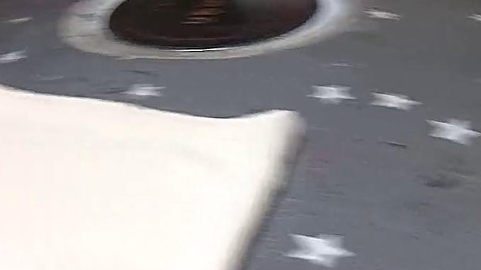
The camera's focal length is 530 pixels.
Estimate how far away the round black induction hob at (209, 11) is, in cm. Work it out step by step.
Real size ≈ 22.3 cm
Edge pixels: (109, 18), (317, 5)
Size in pixels = √((317 - 109)² + (18 - 5)²) = 208 px
Depth = focal length × real size / size in pixels = 530 × 22.3 / 208 = 56.8 cm
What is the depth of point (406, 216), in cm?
26.7
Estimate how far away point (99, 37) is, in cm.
51.0
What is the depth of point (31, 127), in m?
0.365
